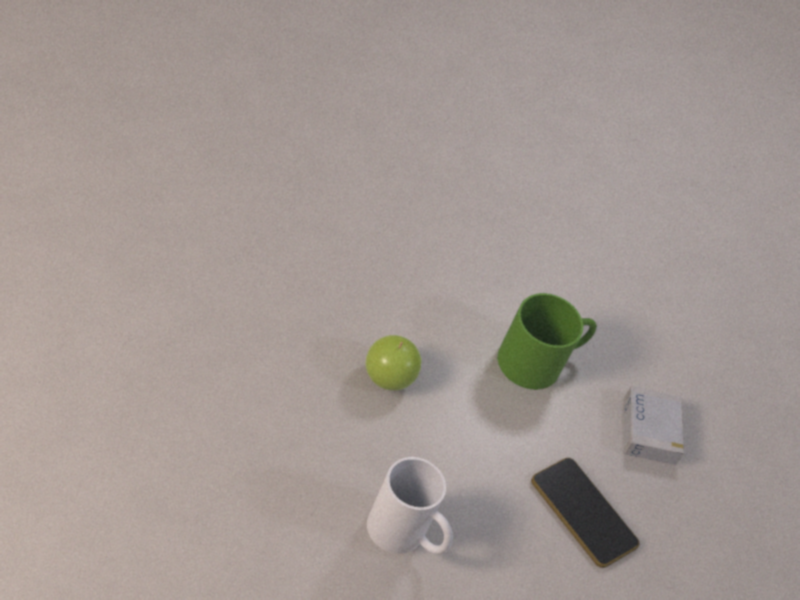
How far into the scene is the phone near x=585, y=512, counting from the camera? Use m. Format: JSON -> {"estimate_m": 1.96}
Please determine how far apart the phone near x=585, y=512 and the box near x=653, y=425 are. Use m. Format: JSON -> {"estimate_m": 0.16}
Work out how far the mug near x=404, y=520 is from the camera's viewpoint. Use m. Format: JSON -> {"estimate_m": 1.81}
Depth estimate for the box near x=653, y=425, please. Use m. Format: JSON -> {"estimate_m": 2.05}
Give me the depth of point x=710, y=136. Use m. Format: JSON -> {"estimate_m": 2.46}
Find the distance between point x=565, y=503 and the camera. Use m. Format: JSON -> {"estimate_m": 1.96}
